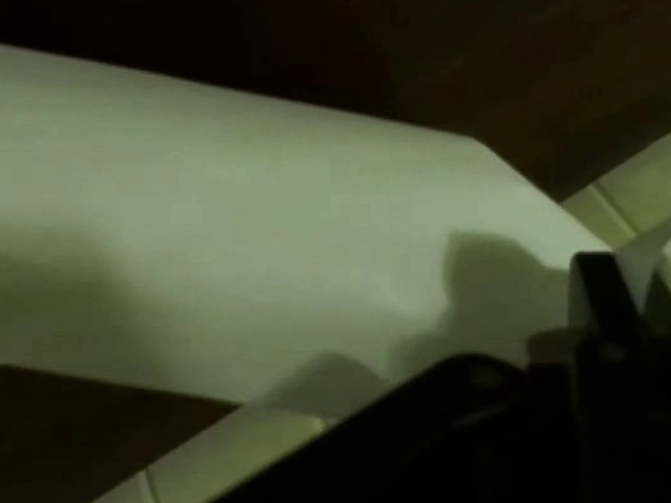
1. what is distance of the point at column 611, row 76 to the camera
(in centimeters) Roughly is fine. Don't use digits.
Thirty-six centimetres.
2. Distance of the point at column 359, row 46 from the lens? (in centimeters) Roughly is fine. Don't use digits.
Thirty centimetres.
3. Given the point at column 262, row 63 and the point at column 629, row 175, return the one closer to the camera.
The point at column 262, row 63.
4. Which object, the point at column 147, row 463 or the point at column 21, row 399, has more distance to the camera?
The point at column 147, row 463.
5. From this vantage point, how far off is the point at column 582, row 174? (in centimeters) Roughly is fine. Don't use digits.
Forty centimetres.
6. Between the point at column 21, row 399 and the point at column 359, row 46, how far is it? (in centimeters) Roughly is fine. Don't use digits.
Twenty centimetres.
